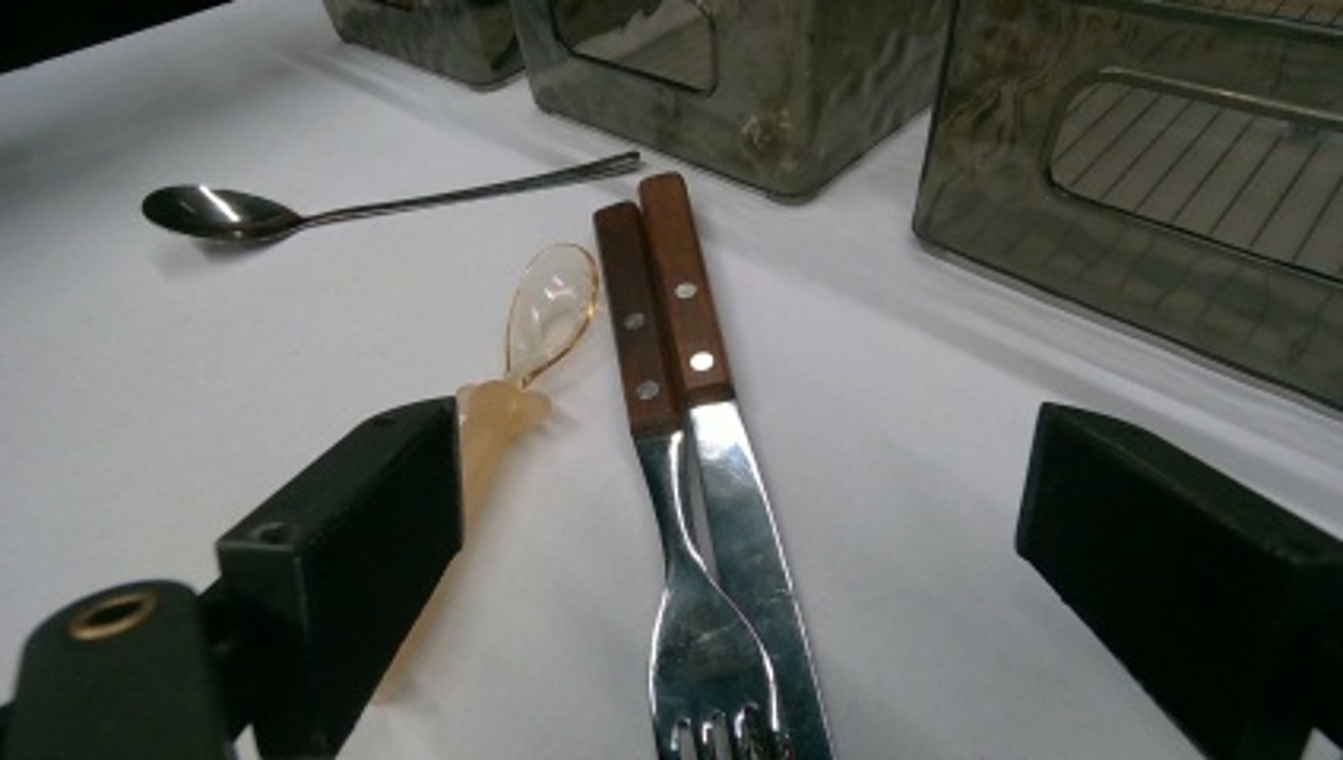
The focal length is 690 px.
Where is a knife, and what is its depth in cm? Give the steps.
Position in the image: (752, 577)
Opposite edges: (700, 477), (755, 463)
Size in the image = sqrt((755 - 700)^2 + (477 - 463)^2) = 57 px
Real size ≈ 1.3 cm
Depth = focal length * real size / size in the image = 690 * 1.3 / 57 = 15.7 cm
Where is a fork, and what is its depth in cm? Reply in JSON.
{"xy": [711, 672], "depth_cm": 13.1}
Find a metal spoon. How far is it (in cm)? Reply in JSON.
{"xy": [204, 213], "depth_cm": 25.9}
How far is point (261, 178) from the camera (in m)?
0.298
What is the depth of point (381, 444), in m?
0.080
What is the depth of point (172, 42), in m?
0.439
